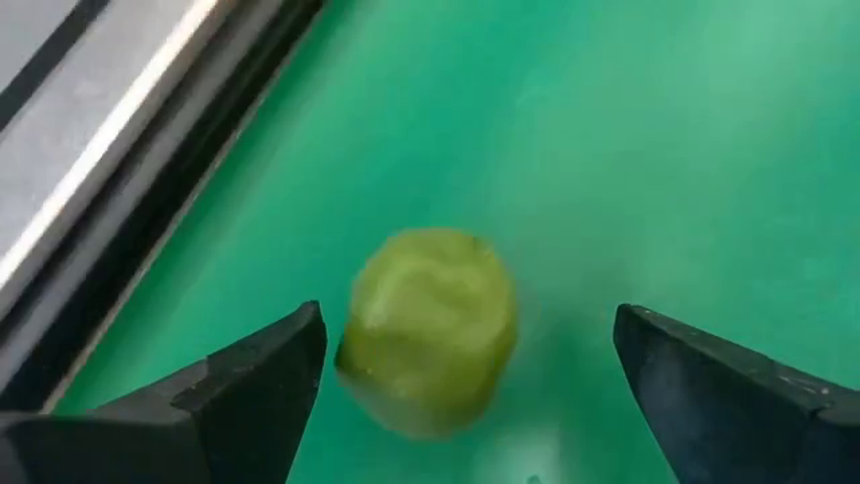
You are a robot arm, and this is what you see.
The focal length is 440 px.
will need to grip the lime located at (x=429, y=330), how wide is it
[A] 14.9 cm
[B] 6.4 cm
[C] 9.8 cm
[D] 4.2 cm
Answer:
D
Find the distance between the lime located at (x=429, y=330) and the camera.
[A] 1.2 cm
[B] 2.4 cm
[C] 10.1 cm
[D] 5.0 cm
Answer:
C
